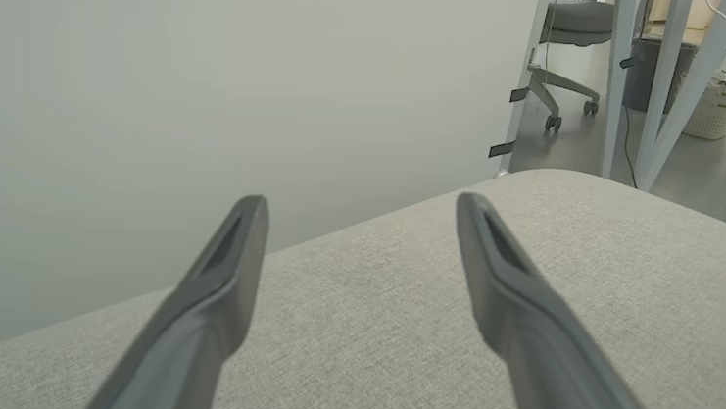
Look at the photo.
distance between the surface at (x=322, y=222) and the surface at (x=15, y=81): 37.8 cm
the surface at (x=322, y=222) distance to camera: 64.1 cm
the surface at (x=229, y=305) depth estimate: 7.7 cm
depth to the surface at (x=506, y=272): 8.6 cm
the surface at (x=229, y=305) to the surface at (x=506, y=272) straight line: 4.8 cm
